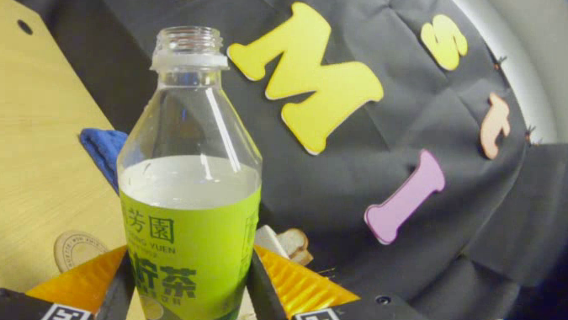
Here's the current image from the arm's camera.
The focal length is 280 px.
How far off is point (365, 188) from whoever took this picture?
28.4 in
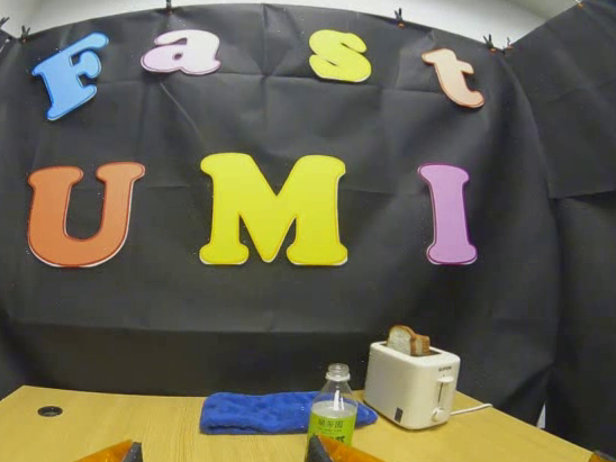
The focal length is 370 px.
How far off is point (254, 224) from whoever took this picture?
32.1 in
